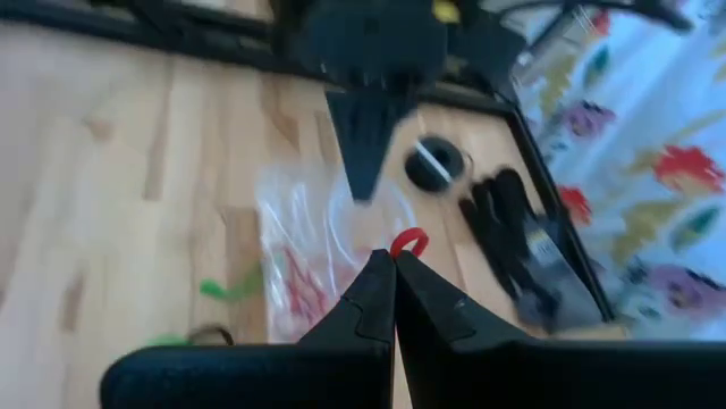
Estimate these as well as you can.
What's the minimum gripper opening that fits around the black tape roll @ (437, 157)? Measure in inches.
The width of the black tape roll @ (437, 157) is 2.4 in.
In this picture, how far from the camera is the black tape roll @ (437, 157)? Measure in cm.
The distance between the lens and the black tape roll @ (437, 157) is 45.6 cm.
